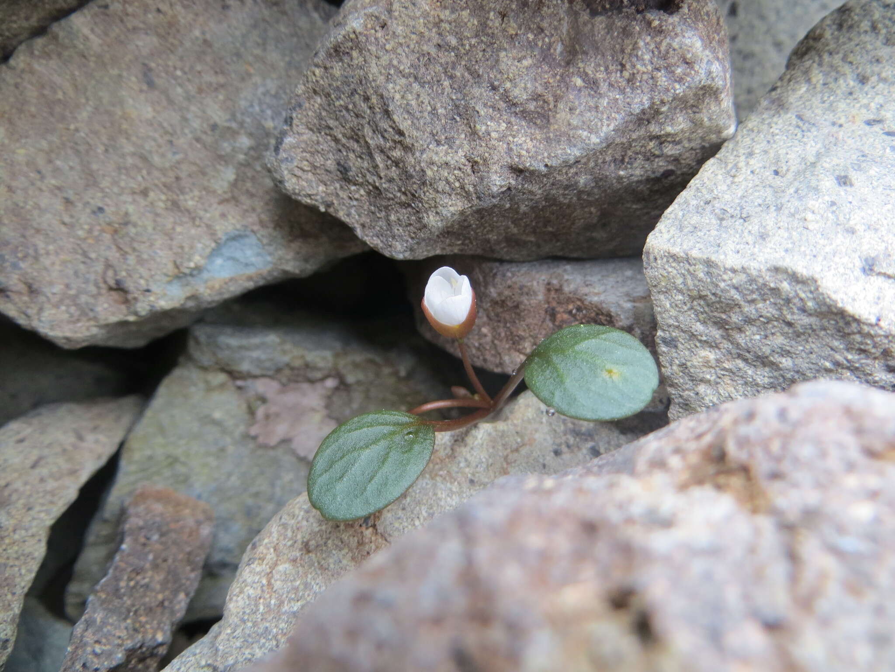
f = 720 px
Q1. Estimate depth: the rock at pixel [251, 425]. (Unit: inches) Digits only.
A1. 5.2

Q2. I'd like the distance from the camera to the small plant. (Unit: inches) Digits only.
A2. 4.1

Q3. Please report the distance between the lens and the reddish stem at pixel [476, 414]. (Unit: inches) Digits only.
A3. 4.6

